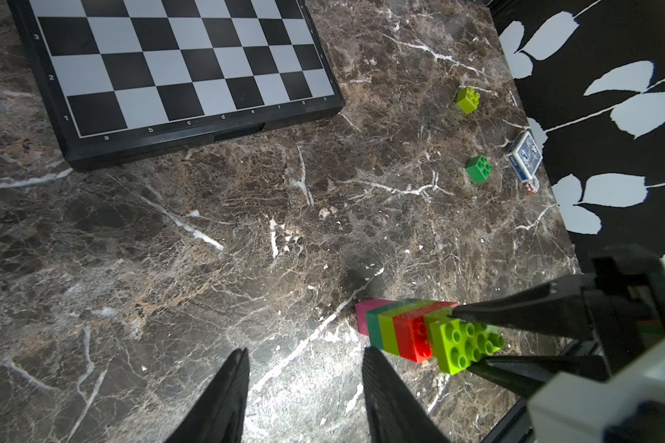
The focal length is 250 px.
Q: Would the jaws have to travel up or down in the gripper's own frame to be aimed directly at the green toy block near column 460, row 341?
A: Down
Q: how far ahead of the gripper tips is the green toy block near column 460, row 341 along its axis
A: 60 mm
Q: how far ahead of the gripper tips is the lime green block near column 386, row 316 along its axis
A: 104 mm
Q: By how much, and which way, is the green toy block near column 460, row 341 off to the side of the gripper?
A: Right: 115 mm
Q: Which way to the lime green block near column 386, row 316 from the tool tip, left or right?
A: Right
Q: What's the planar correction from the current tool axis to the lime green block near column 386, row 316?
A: Right: 78 mm / down: 94 mm
